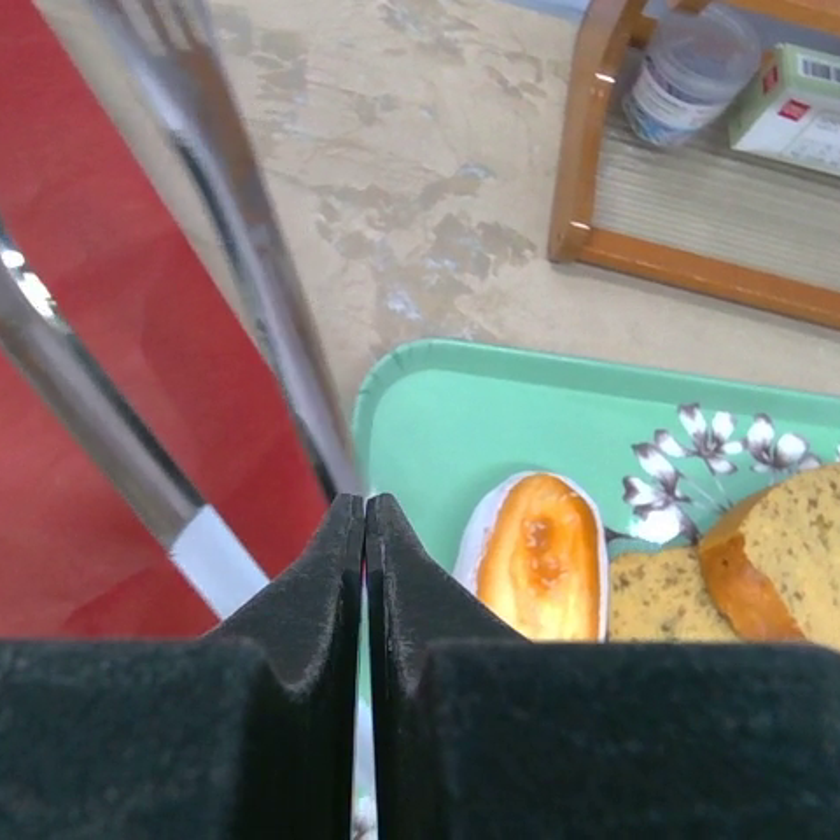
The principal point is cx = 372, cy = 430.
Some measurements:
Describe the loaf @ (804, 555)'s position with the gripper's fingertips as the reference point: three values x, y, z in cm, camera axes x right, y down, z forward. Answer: (20.2, 4.3, 19.9)
